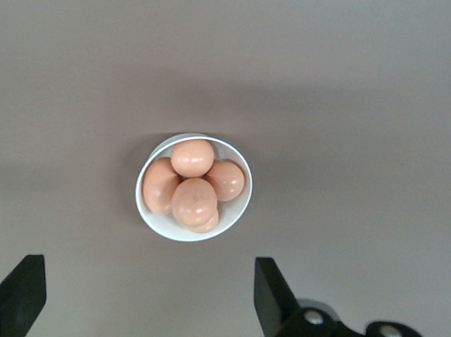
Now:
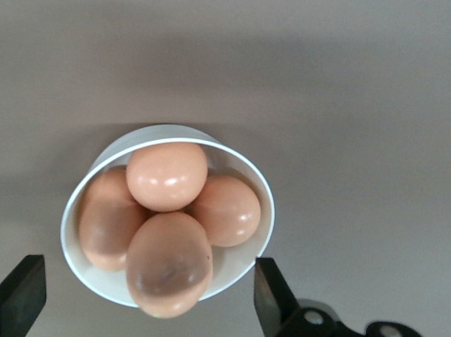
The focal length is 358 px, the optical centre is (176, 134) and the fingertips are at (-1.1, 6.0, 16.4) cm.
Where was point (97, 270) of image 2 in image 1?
[154, 214]
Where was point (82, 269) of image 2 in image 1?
[145, 214]
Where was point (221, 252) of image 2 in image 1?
[222, 207]
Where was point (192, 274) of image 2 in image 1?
[206, 205]
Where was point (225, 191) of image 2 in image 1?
[224, 168]
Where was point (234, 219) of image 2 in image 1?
[229, 182]
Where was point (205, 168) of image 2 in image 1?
[212, 154]
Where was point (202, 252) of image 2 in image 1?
[211, 194]
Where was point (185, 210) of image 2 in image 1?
[202, 177]
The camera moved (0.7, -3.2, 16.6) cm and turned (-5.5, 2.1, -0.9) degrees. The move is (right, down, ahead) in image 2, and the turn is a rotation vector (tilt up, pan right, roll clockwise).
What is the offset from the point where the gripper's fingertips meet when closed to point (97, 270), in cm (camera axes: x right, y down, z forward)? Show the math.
In image 1: (154, 214)
Lens distortion: small
With the camera's turn undone = (154, 214) rotated by (5.5, -2.1, 0.9) degrees = (140, 178)
Shift in y = 178 − 270 = -92 px
Pixels from centre = 178 − 134 = 44 px
Depth = (focal length × move down − pixels from centre × move ahead) ÷ shift = (358 × (-3.2) − 44 × 16.6) ÷ (-92) = (-1145.6 − 730.4) ÷ (-92) = -1876 ÷ (-92) = 20.4 cm
Right of the camera = (x − centre x) × depth ÷ focal length = (97 − 176) × 20.4 ÷ 358 = -4.5 cm
Down from the camera = (y − centre y) × depth ÷ focal length = (270 − 134) × 20.4 ÷ 358 = 7.7 cm
Offset = (right, down, depth) − fingertips = (-4.5, 7.7, 20.4) − (-1.1, 6.0, 16.4) = (-3.4, 1.7, 4.0) cm
Between the fingers? no
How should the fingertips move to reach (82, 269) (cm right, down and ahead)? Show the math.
In image 1: (145, 214)
Lens distortion: small
With the camera's turn undone = (145, 214) rotated by (5.5, -2.1, 0.9) degrees = (131, 178)
Shift in y = 178 − 269 = -91 px
Pixels from centre = 178 − 134 = 44 px
Depth = (focal length × move down − pixels from centre × move ahead) ÷ shift = (358 × (-3.2) − 44 × 16.6) ÷ (-91) = (-1145.6 − 730.4) ÷ (-91) = -1876 ÷ (-91) = 20.6 cm
Right of the camera = (x − centre x) × depth ÷ focal length = (82 − 176) × 20.6 ÷ 358 = -5.4 cm
Down from the camera = (y − centre y) × depth ÷ focal length = (269 − 134) × 20.6 ÷ 358 = 7.8 cm
Offset = (right, down, depth) − fingertips = (-5.4, 7.8, 20.6) − (-1.1, 6.0, 16.4) = (-4.3, 1.8, 4.2) cm
Between the fingers? no
